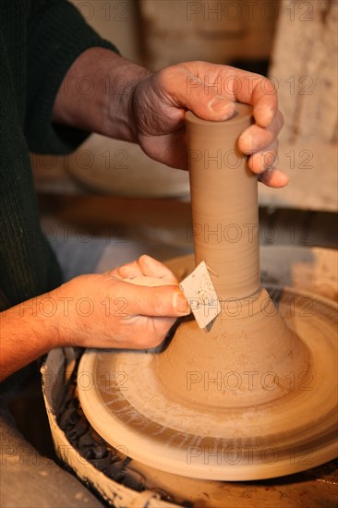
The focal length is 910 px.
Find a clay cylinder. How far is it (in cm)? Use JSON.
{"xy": [224, 203], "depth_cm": 94.0}
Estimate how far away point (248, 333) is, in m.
0.983
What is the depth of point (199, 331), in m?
0.996
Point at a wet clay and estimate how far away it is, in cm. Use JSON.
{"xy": [232, 282], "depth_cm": 97.5}
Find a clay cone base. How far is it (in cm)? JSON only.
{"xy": [233, 357], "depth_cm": 98.1}
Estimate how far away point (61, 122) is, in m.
1.343
